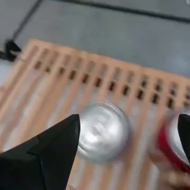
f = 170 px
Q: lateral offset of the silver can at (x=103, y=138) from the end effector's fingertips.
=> 0.02 metres left.
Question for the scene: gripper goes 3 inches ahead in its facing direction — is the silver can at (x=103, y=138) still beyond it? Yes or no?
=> No.
